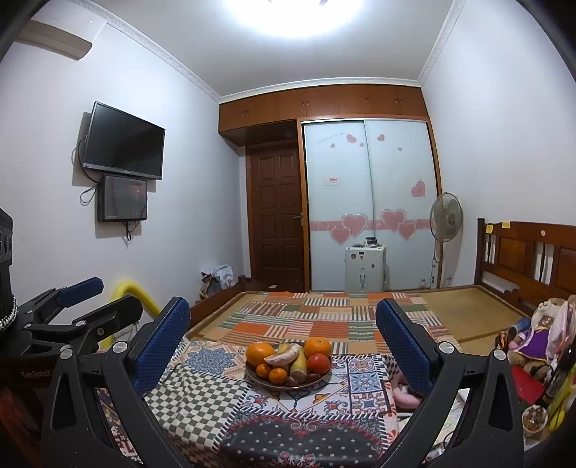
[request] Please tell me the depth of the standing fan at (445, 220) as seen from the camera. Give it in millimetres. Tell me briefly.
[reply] The distance between the lens and the standing fan at (445, 220) is 1509 millimetres.
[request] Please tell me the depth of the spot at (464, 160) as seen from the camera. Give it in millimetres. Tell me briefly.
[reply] The distance between the lens and the spot at (464, 160) is 1346 millimetres.
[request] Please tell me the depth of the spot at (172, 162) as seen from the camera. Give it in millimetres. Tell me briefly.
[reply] The distance between the lens and the spot at (172, 162) is 1748 millimetres.
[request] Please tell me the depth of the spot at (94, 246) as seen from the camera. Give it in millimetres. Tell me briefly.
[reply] The distance between the lens and the spot at (94, 246) is 1001 millimetres.
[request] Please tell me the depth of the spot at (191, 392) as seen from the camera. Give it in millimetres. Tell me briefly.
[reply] The distance between the lens and the spot at (191, 392) is 354 millimetres.
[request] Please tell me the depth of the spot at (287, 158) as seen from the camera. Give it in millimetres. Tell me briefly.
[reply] The distance between the lens and the spot at (287, 158) is 2998 millimetres.
